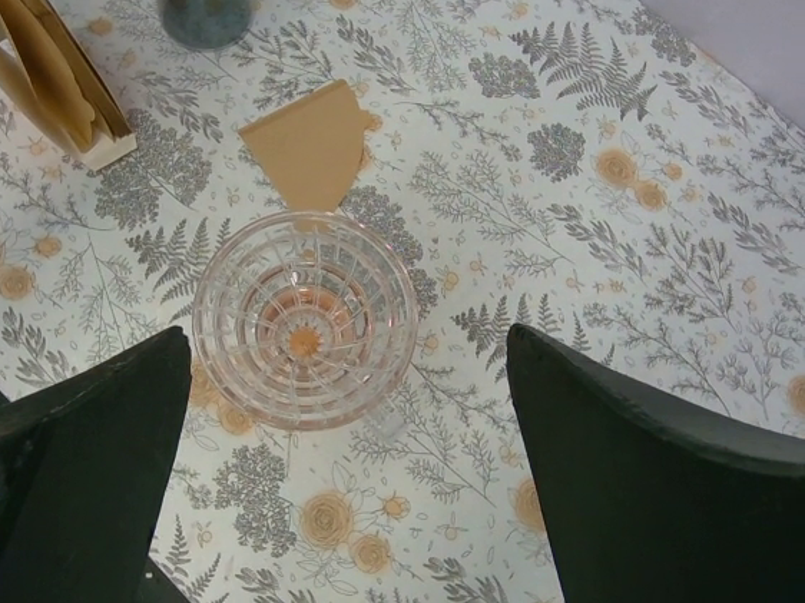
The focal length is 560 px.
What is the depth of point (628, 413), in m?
0.086
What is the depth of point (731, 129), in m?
0.558
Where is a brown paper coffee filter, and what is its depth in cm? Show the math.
Pixel: (307, 145)
Opposite edges: (269, 179), (362, 131)
Size in pixels = sqrt((362 - 269)**2 + (179 - 131)**2) = 105 px
Actual size ~ 9.8 cm
Distance from the camera = focal length * actual size / size in pixels = 560 * 9.8 / 105 = 52.3 cm
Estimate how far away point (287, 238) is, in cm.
28.6
